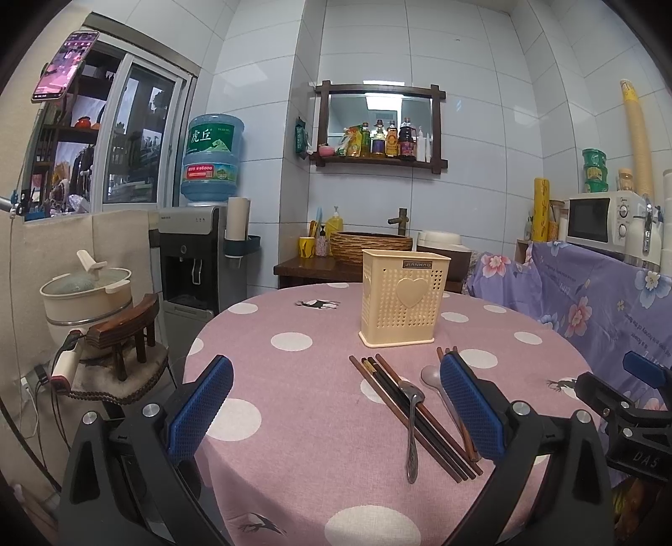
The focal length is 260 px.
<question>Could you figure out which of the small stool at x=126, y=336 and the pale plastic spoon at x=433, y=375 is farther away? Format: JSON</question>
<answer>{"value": "small stool"}</answer>
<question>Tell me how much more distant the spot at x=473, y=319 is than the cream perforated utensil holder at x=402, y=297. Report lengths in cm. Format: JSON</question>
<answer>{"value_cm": 14.8}</answer>
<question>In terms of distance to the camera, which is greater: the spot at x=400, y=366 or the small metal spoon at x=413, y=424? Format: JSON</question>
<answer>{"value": "spot at x=400, y=366"}</answer>
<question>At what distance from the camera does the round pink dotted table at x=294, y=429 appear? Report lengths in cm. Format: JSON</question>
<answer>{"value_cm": 23.0}</answer>
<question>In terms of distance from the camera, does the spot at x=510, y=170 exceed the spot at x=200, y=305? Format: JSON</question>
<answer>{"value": true}</answer>
